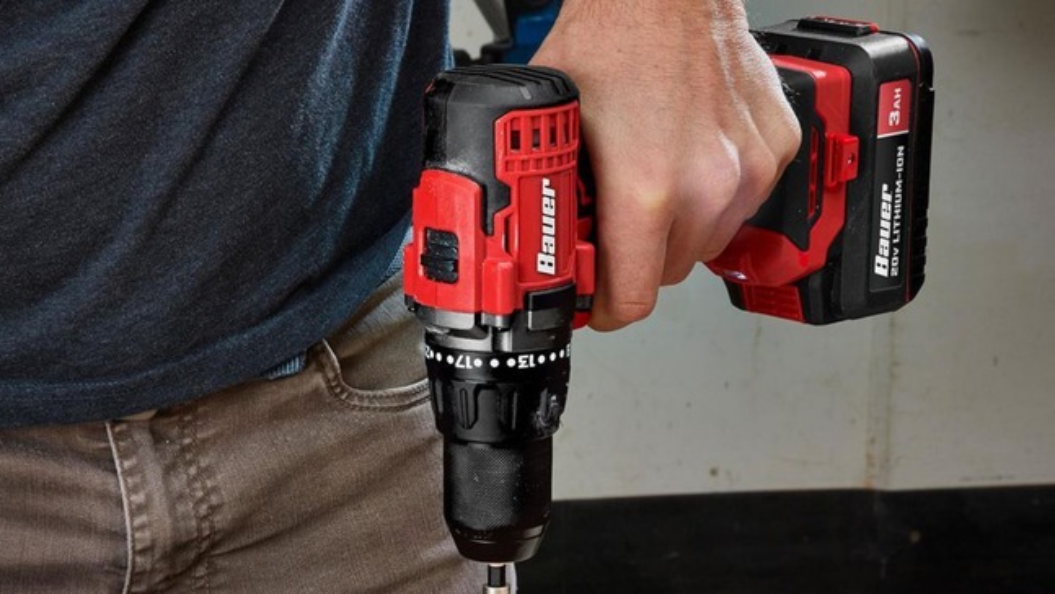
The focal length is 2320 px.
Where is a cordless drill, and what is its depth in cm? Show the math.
Pixel: (547, 253)
Edges: (429, 381), (928, 67)
Size in the image = sqrt((928 - 429)^2 + (381 - 67)^2) = 590 px
True size: about 22.0 cm
Distance = focal length * true size / size in the image = 2320 * 22.0 / 590 = 86.5 cm
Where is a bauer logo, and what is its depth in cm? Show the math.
Pixel: (548, 230)
Edges: (548, 274), (550, 180)
Size in the image = sqrt((550 - 548)^2 + (274 - 180)^2) = 94 px
True size: about 3.4 cm
Distance = focal length * true size / size in the image = 2320 * 3.4 / 94 = 83.9 cm
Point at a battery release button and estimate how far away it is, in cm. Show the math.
Pixel: (837, 26)
Edges: (799, 23), (878, 30)
Size in the image = sqrt((878 - 799)^2 + (30 - 23)^2) = 79 px
True size: about 3.3 cm
Distance = focal length * true size / size in the image = 2320 * 3.3 / 79 = 96.9 cm
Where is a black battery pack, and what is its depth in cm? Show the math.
Pixel: (842, 177)
Edges: (816, 323), (871, 23)
Size in the image = sqrt((871 - 816)^2 + (323 - 23)^2) = 305 px
True size: about 12.8 cm
Distance = focal length * true size / size in the image = 2320 * 12.8 / 305 = 97.4 cm
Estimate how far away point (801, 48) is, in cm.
97.8
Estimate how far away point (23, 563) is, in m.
0.88
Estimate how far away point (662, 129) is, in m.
0.83
